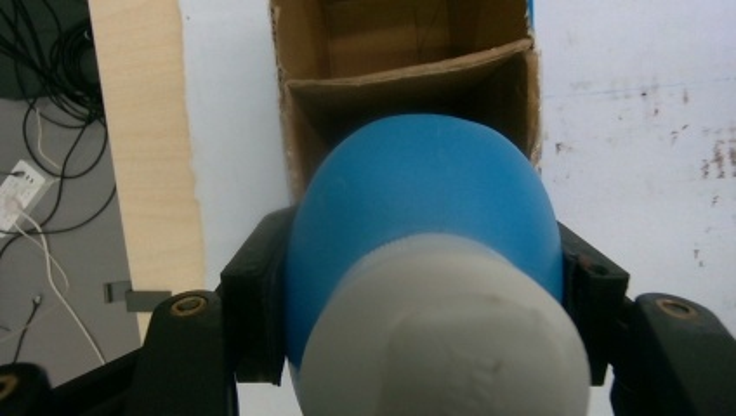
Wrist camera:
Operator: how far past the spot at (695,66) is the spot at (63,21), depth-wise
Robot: Something like 0.665 meters.
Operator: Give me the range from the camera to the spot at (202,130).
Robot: Close to 0.327 meters.
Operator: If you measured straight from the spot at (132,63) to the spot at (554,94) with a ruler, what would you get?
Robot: roughly 0.361 meters
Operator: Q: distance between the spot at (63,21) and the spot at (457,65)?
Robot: Somewhere around 1.227 meters.
